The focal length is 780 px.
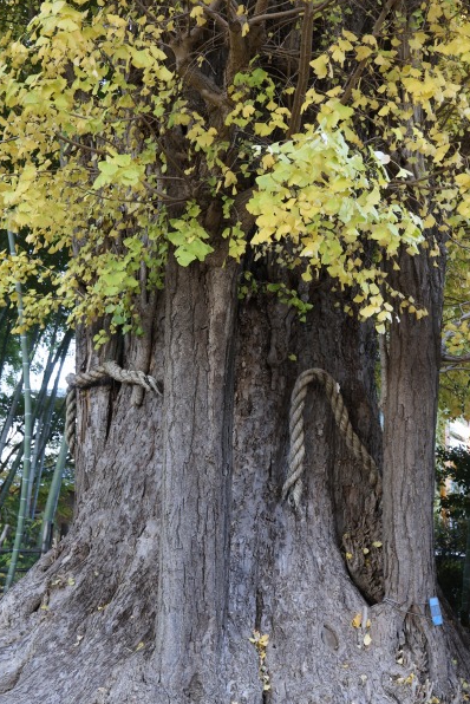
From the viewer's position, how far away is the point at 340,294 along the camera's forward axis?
634 cm

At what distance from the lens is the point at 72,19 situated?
138 inches

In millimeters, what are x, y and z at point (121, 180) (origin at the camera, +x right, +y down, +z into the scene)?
(-587, -886, 4179)

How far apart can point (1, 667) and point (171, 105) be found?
12.8 feet

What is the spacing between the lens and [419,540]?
534 centimetres

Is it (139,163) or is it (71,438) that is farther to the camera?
(71,438)

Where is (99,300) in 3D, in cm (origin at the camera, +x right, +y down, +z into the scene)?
(-100, -37, 591)

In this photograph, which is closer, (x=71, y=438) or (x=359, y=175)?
(x=359, y=175)

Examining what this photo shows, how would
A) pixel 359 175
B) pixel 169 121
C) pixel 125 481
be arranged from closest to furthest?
pixel 359 175
pixel 169 121
pixel 125 481

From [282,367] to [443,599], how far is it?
7.52 feet

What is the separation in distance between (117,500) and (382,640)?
7.02 feet

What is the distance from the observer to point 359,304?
616 centimetres

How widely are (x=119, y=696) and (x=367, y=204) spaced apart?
9.89 feet

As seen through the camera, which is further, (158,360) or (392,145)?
(158,360)

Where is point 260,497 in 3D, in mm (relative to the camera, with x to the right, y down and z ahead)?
(181, 1040, 5507)

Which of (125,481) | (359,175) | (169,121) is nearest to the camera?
(359,175)

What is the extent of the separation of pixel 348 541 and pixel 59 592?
212cm

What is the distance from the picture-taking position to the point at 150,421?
5.85 m

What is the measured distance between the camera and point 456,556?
9.20 m

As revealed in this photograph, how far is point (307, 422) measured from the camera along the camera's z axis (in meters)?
5.85

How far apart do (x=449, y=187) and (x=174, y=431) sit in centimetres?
234

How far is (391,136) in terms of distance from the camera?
5353 mm

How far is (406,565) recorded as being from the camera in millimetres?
5291
